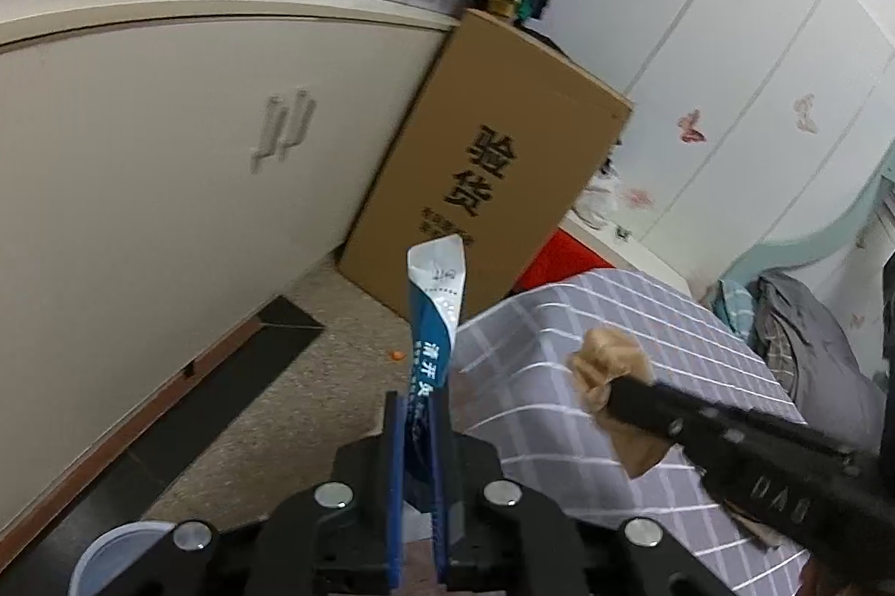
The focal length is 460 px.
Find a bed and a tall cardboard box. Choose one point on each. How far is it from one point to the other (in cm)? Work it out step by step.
Bed: pixel (666, 339), depth ≈ 38.2 cm
Tall cardboard box: pixel (481, 173), depth ≈ 104.4 cm
Difference across the image ≈ 33.3 cm
Depth difference = 104.4 − 38.2 = 66.2 cm
Total distance = √(difference across the image² + depth difference²) = √(33.3² + 66.2²) = 74.1 cm
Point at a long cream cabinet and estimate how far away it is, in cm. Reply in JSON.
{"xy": [36, 209], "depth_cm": 30.7}
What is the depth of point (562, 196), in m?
1.002
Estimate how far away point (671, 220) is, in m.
1.546
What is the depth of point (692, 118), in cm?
133.3
